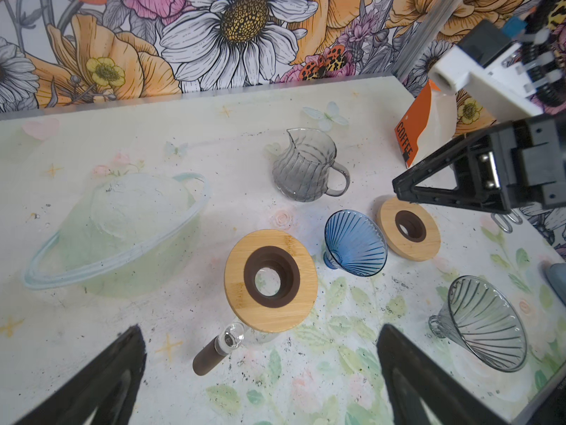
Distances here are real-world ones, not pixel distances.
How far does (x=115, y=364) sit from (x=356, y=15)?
752 mm

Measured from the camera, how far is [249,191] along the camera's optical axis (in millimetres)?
437

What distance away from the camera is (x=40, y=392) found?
0.807ft

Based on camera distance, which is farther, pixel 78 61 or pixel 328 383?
pixel 78 61

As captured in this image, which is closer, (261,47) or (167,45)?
(167,45)

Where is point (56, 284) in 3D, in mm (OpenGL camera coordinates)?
(-298, -88, -291)

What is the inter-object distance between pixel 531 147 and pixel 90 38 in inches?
23.28

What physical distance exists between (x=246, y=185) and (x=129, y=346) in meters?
0.371

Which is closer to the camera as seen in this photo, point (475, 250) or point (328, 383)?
point (328, 383)

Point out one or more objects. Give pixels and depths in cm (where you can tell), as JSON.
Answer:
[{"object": "grey glass pitcher", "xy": [307, 169]}, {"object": "orange header marked COFFEE", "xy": [409, 135], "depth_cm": 57.9}]

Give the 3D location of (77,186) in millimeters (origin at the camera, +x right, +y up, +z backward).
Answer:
(-330, 39, -354)

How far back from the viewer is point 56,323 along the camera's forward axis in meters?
0.274

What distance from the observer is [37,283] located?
28.6 cm

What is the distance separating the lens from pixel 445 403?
69 mm

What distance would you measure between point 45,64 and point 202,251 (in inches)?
16.26

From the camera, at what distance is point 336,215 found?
0.370 metres

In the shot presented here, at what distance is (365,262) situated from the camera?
14.59 inches

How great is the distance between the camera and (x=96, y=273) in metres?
0.309
